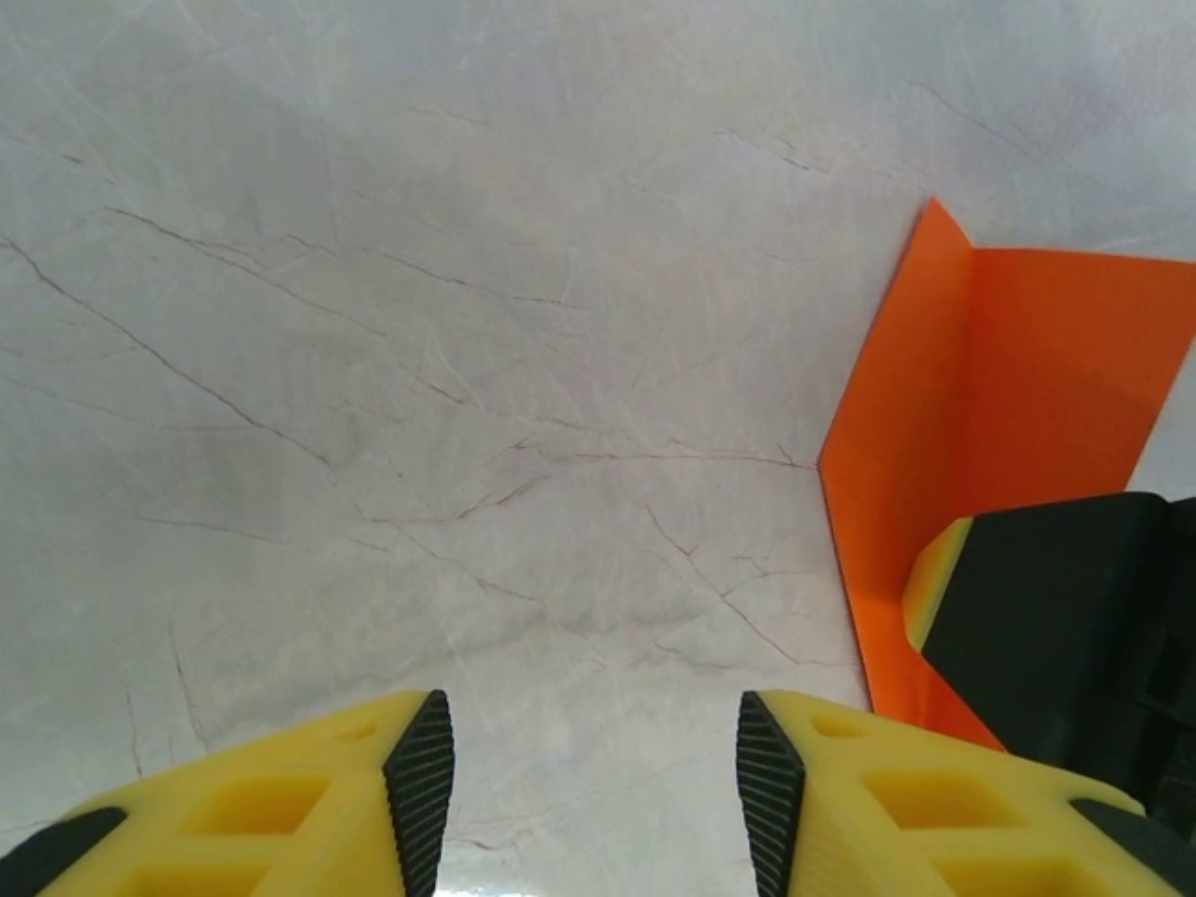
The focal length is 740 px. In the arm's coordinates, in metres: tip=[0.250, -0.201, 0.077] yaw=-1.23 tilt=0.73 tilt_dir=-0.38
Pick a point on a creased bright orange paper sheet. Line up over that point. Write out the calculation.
Creased bright orange paper sheet: at (1015, 372)
Spot straight below the gripper: (436, 649)
Offset right in the picture ≈ 0.166 m
Offset up in the picture ≈ 0.065 m
Picture right, in the arm's axes = (cos(yaw), sin(yaw)) = (cos(-1.23), sin(-1.23)) = (0.334, -0.942)
Picture up, in the arm's axes = (-sin(yaw), cos(yaw)) = (0.942, 0.334)
Move = offset right · picture right + offset up · picture up = 0.166 · (0.334, -0.942) + 0.065 · (0.942, 0.334) = (0.117, -0.135) m
Target = tip + move = (0.250, -0.201) + (0.117, -0.135) = (0.367, -0.336) m
Distance to move = √(0.117² + (-0.135)²) = 0.179 m
Lined up before moving (within 0.02 m)? 0.179 ≥ 0.02, so no
